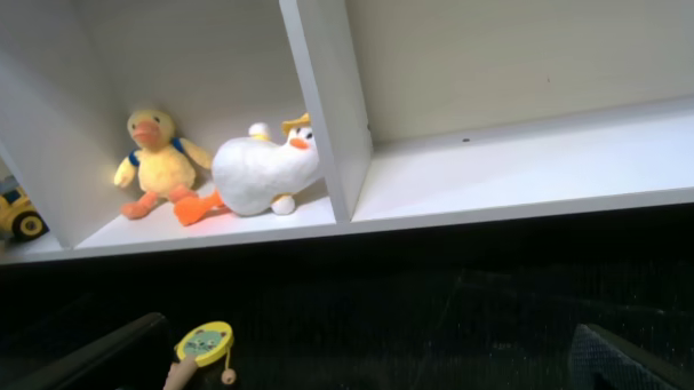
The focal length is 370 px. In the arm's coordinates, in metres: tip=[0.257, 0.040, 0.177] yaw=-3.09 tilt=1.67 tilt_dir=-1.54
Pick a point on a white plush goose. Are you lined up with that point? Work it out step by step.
White plush goose: at (261, 172)
Spot straight below the gripper: below the picture
Gap right in the picture ≈ -0.110 m
Gap up in the picture ≈ 0.234 m
Picture right, in the arm's axes = (cos(yaw), sin(yaw)) = (cos(-3.09), sin(-3.09)) = (-0.999, -0.052)
Picture up, in the arm's axes = (-sin(yaw), cos(yaw)) = (0.052, -0.999)
Move = gap right · picture right + gap up · picture up = -0.110 · (-0.999, -0.052) + 0.234 · (0.052, -0.999) = (0.122, -0.228) m
Goal = tip + move = (0.257, 0.040) + (0.122, -0.228) = (0.379, -0.188) m
Length of the move = √(0.122² + (-0.228)²) = 0.259 m
Lined up (within 0.02 m)? 0.259 ≥ 0.02, so no
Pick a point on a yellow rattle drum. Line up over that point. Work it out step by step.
Yellow rattle drum: at (198, 350)
Spot straight below the gripper: below the picture
Gap right in the picture ≈ -0.184 m
Gap up in the picture ≈ 0.142 m
Picture right, in the arm's axes = (cos(yaw), sin(yaw)) = (cos(-3.09), sin(-3.09)) = (-0.999, -0.052)
Picture up, in the arm's axes = (-sin(yaw), cos(yaw)) = (0.052, -0.999)
Move = gap right · picture right + gap up · picture up = -0.184 · (-0.999, -0.052) + 0.142 · (0.052, -0.999) = (0.191, -0.132) m
Goal = tip + move = (0.257, 0.040) + (0.191, -0.132) = (0.448, -0.092) m
Length of the move = √(0.191² + (-0.132)²) = 0.232 m
Already lined up (within 0.02 m)? 0.232 ≥ 0.02, so no
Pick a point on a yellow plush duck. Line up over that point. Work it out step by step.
Yellow plush duck: at (152, 160)
Spot straight below the gripper: below the picture
Gap right in the picture ≈ -0.261 m
Gap up in the picture ≈ 0.308 m
Picture right, in the arm's axes = (cos(yaw), sin(yaw)) = (cos(-3.09), sin(-3.09)) = (-0.999, -0.052)
Picture up, in the arm's axes = (-sin(yaw), cos(yaw)) = (0.052, -0.999)
Move = gap right · picture right + gap up · picture up = -0.261 · (-0.999, -0.052) + 0.308 · (0.052, -0.999) = (0.277, -0.294) m
Goal = tip + move = (0.257, 0.040) + (0.277, -0.294) = (0.534, -0.254) m
Length of the move = √(0.277² + (-0.294)²) = 0.404 m
Already lined up (within 0.02 m)? 0.404 ≥ 0.02, so no
